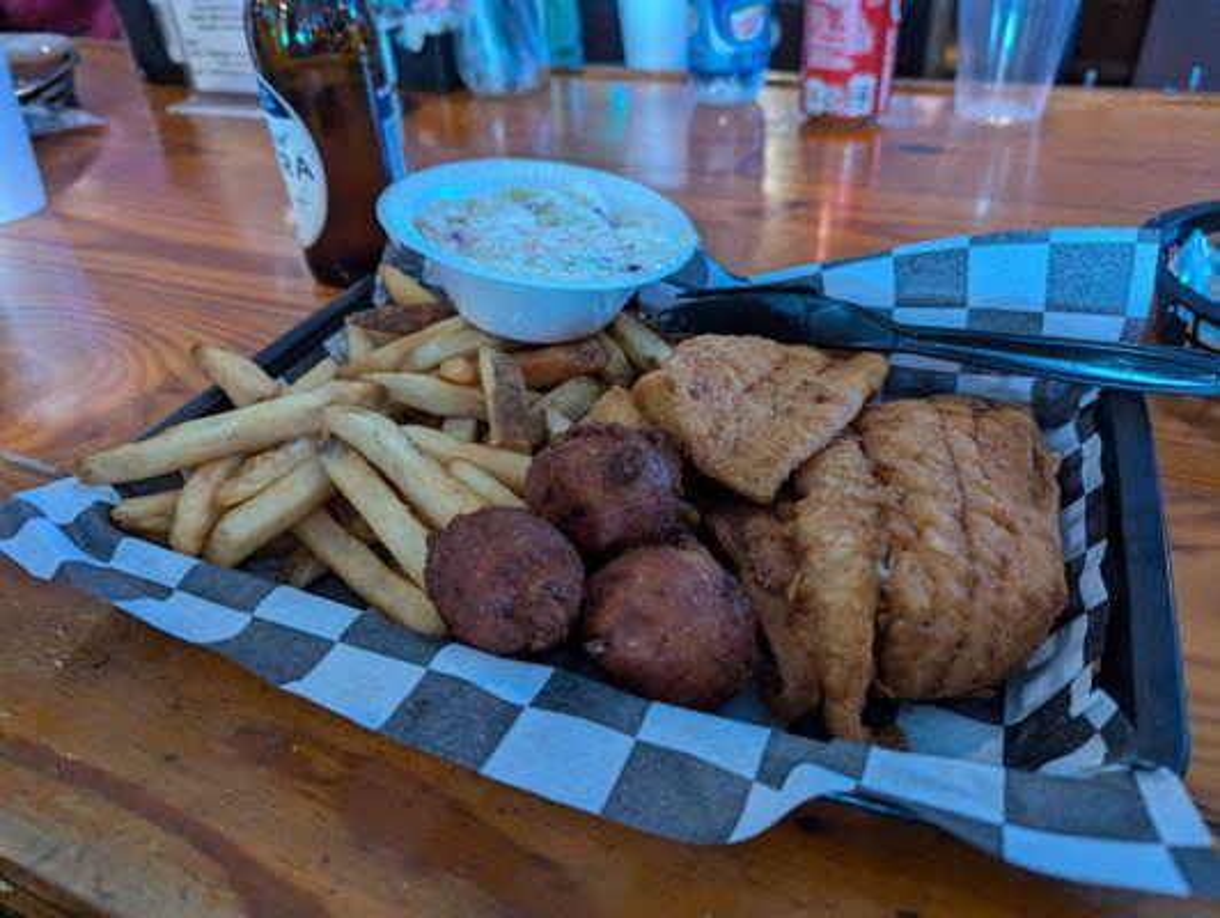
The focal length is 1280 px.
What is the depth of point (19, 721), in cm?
36.3
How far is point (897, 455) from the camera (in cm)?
40.2
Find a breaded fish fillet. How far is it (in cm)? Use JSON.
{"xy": [838, 579], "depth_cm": 36.3}
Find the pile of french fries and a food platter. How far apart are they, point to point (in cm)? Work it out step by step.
Pile of french fries: pixel (370, 446), depth ~ 40.5 cm
Food platter: pixel (1131, 535), depth ~ 37.1 cm
Difference across the image ~ 22.9 cm
Depth difference = 40.5 - 37.1 = 3.4 cm
Straight-line distance = sqrt(difference across the image**2 + depth difference**2) = sqrt(22.9**2 + 3.4**2) = 23.2 cm
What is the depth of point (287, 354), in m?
0.510
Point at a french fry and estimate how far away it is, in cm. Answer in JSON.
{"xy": [223, 434], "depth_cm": 41.9}
